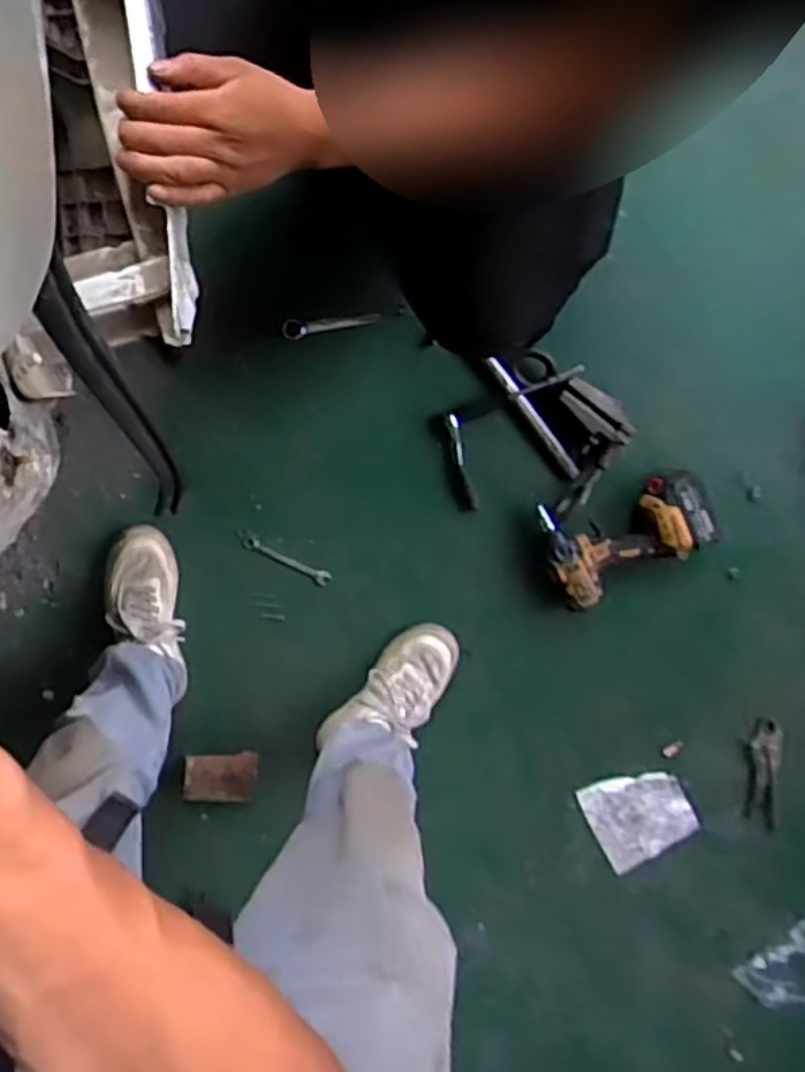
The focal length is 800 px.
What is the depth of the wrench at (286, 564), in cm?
115.7
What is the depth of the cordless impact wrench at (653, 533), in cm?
115.8
